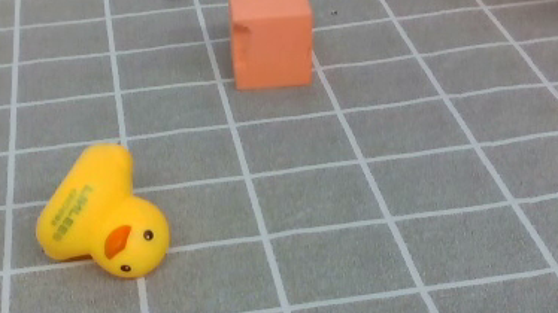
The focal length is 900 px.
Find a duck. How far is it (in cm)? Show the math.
Pixel: (93, 218)
Endpoints: (60, 184), (164, 255)
Apparent size = √((164 − 60)² + (255 − 184)²) = 126 px
Actual size ≈ 4.5 cm
Depth = focal length × actual size ÷ apparent size = 900 × 4.5 ÷ 126 = 32.1 cm
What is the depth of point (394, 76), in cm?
43.3
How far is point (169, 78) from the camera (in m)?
0.445
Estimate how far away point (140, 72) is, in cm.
45.1
